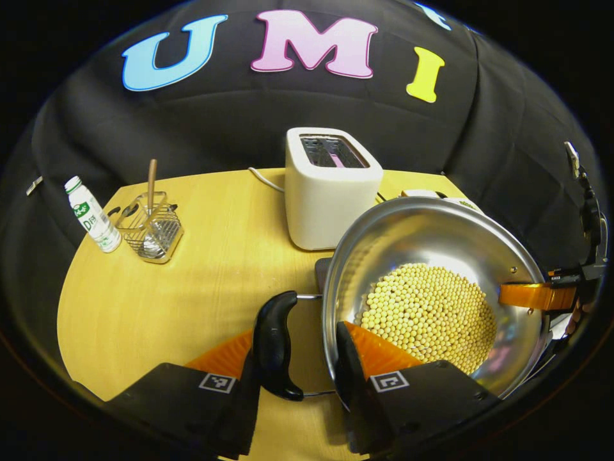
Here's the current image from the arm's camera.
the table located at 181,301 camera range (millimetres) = 255
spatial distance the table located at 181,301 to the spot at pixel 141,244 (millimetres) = 135
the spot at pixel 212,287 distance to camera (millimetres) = 281
